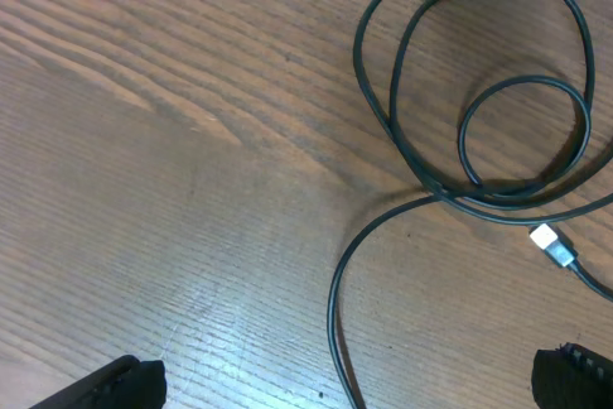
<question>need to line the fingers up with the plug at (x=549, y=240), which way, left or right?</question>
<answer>Right.</answer>
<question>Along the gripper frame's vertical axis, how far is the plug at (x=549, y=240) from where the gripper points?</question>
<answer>Down: 5.4 cm.</answer>
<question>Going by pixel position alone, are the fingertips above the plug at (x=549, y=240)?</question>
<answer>No.</answer>
